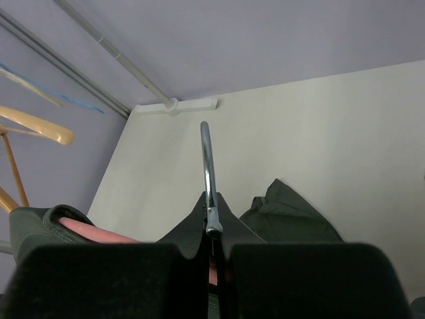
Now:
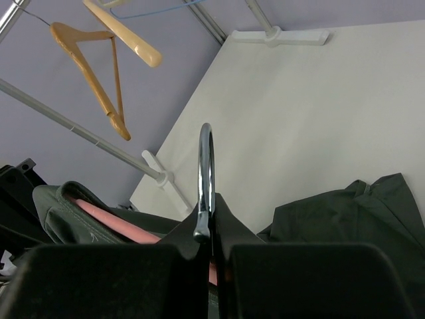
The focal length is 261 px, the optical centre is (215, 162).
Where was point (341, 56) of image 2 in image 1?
[231, 116]
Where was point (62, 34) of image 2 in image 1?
out of view
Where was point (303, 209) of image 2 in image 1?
hidden
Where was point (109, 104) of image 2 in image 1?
[13, 203]
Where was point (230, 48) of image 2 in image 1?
[135, 120]
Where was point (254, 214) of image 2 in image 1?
hidden
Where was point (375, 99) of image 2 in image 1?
[265, 146]
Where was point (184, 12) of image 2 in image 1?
[84, 95]
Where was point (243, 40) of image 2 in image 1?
[146, 113]
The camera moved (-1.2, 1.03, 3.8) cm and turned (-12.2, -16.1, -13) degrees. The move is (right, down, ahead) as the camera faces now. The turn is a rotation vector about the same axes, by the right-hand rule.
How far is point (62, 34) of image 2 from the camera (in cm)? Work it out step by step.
Match in image 1: out of view, so can't triangulate
Depth by eye ≈ 49.2 cm
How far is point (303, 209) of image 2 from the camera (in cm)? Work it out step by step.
Match in image 1: hidden, so can't triangulate
Depth by eye ≈ 50.4 cm
